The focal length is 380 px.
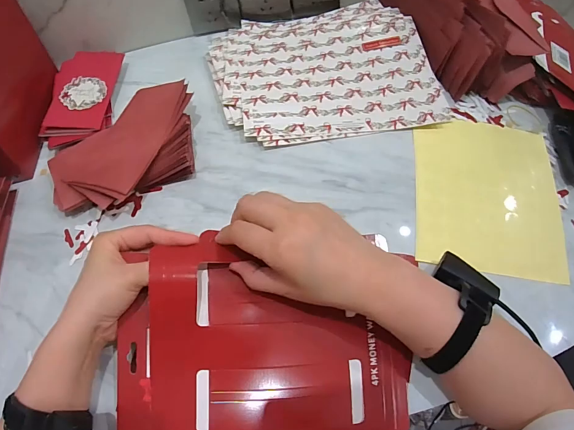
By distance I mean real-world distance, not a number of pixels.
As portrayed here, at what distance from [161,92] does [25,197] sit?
0.767 ft

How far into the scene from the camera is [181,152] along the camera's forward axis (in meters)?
0.40

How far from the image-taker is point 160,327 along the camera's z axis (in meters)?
0.30

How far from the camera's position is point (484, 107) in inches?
18.91

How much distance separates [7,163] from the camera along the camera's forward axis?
1.302ft

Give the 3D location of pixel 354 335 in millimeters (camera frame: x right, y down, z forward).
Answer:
(66, 107, 330)

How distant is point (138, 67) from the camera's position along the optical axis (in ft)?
1.79

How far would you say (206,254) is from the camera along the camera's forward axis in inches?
12.93

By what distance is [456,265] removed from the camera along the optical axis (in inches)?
13.06

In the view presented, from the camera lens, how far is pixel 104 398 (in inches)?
11.76

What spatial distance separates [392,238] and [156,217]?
25.3 centimetres

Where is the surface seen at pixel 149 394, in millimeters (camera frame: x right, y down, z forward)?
(-112, 159, 288)

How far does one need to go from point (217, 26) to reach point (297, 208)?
0.43 meters

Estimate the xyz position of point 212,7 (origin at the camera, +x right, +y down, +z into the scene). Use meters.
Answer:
(-0.102, -0.336, 0.537)

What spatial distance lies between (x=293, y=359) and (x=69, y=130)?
1.336 feet

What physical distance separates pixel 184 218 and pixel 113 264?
4.69 inches

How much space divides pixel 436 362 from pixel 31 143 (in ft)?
1.84

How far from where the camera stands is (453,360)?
0.27 meters
